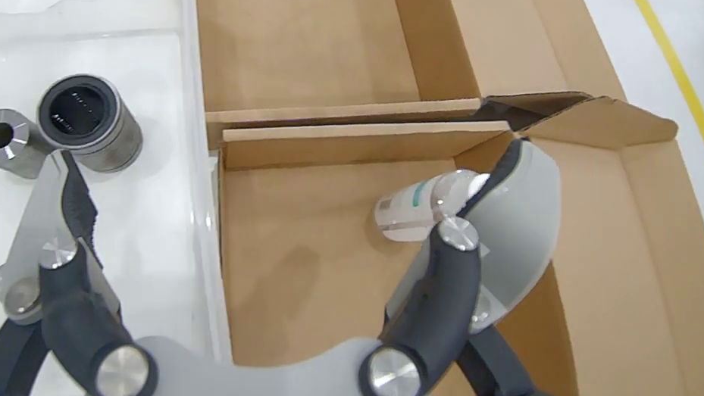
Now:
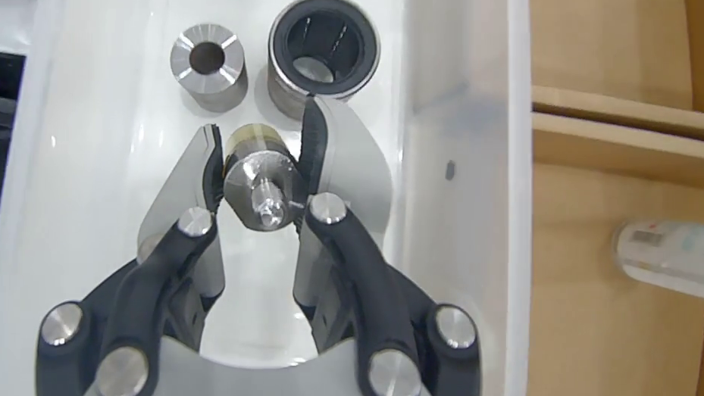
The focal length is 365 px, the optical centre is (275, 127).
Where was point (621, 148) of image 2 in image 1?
[318, 139]
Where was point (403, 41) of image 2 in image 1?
[184, 95]
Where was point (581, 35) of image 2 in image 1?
[322, 67]
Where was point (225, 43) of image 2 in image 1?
[15, 121]
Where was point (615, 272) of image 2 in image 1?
[382, 238]
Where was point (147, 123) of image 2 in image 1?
out of view
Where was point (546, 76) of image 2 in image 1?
[299, 101]
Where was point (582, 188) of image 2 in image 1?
[341, 179]
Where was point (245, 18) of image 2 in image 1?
hidden
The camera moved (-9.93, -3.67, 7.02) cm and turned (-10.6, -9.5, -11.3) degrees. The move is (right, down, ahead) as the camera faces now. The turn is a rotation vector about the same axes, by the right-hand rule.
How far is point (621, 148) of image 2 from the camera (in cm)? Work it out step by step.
In image 1: (318, 139)
Lens distortion: too large to triangulate
Depth by eye ≈ 16.8 cm
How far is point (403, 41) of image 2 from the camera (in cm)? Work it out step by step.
In image 1: (184, 95)
Lens distortion: small
Without the rotation = (184, 95) rotated by (10.6, 9.5, 11.3) degrees = (259, 15)
Shift in x = 259 - 403 = -144 px
Pixels from centre = 259 - 275 = -16 px
Depth = (focal length · move right - pixels from centre · move ahead) / shift = (365 · (-9.93) - (-16) · 7.02) / (-144) = (-3624.45 - (-112.32)) / (-144) = -3512.13 / (-144) = 24.4 cm
